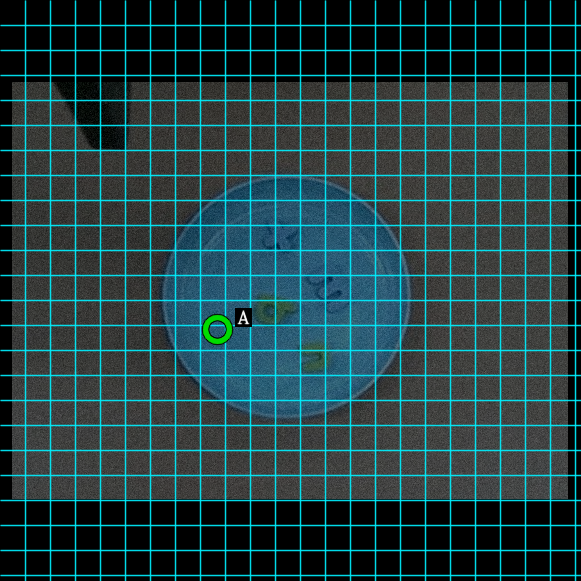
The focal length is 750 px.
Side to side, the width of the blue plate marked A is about 20.2cm.
